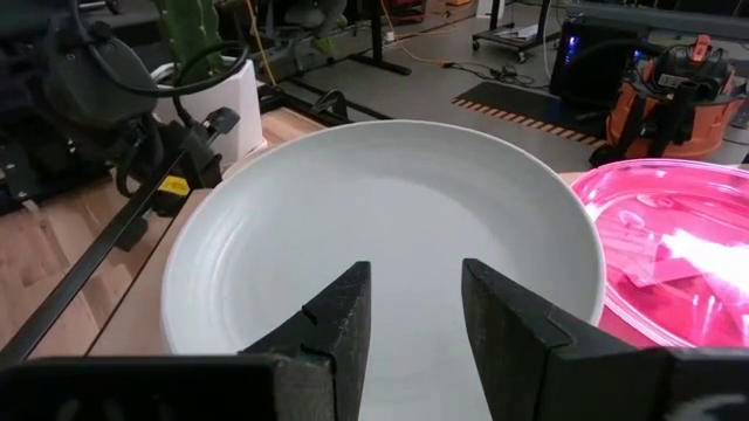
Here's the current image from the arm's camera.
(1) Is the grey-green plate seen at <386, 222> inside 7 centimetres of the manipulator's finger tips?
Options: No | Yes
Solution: No
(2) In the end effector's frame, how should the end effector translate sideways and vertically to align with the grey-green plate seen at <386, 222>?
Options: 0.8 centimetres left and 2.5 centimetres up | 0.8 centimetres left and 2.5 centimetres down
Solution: 0.8 centimetres left and 2.5 centimetres down
